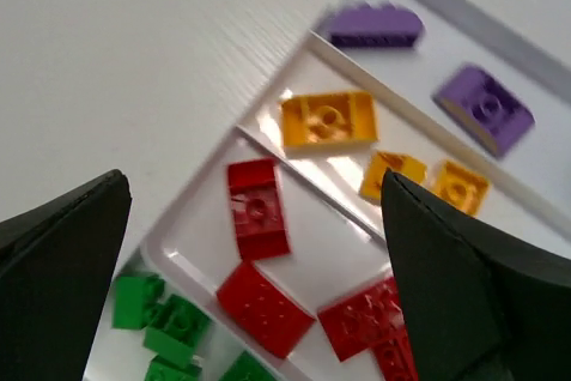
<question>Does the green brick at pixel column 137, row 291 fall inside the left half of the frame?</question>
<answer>yes</answer>
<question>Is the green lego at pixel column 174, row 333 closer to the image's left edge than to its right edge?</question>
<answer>yes</answer>
